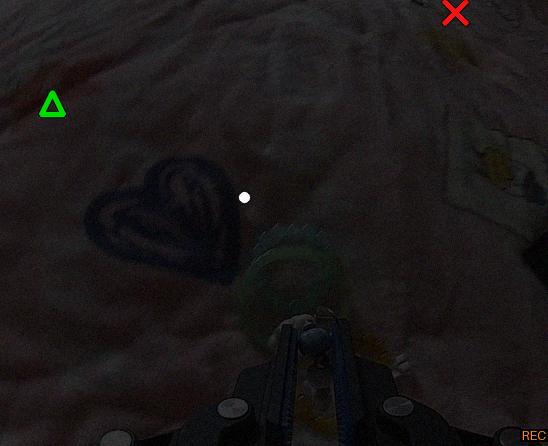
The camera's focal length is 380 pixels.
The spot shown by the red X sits 26 inches from the camera.
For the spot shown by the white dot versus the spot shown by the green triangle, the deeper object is the spot shown by the green triangle.
